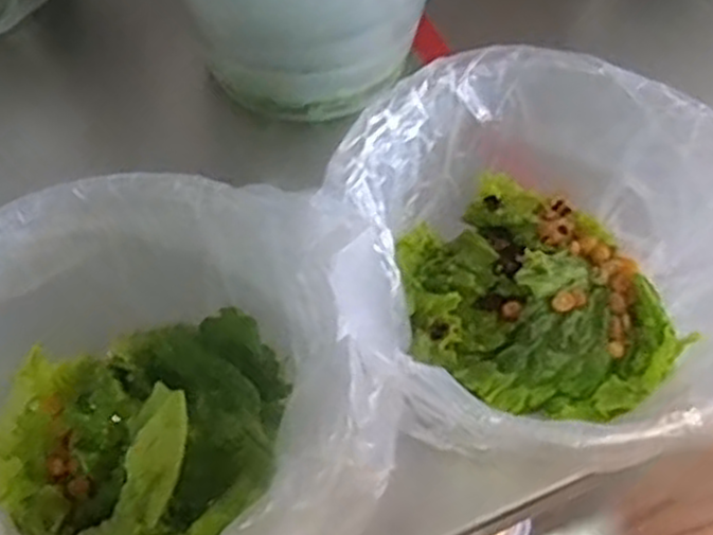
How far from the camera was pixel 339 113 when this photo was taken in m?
0.46

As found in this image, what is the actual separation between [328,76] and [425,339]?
148 mm

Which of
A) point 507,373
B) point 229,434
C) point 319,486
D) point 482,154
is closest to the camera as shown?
point 319,486

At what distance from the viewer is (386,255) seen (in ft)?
1.09

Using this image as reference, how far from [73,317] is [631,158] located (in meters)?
0.26

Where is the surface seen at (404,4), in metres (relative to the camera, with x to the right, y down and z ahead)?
(0.024, -0.133, 0.429)

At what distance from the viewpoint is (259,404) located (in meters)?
0.34

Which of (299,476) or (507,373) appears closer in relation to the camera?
(299,476)

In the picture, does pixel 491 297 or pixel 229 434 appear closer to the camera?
pixel 229 434

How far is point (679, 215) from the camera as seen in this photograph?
368 millimetres

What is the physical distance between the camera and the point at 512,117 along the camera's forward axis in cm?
38.1

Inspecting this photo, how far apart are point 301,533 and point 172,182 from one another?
0.15 m

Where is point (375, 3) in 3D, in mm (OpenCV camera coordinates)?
(9, -127, 408)

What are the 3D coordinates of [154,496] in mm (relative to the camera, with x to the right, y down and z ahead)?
(-75, 85, 312)

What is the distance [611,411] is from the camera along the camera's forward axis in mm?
331

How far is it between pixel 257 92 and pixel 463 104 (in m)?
0.13

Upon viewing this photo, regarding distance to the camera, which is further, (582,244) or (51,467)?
(582,244)

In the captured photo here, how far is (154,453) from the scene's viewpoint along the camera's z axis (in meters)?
0.31

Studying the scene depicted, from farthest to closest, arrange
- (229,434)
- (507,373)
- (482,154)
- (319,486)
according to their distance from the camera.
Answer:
(482,154), (507,373), (229,434), (319,486)

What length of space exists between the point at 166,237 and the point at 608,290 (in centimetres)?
19.7

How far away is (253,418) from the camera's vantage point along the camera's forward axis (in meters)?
0.33

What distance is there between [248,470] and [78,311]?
10.9 cm

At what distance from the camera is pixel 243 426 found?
1.066 feet
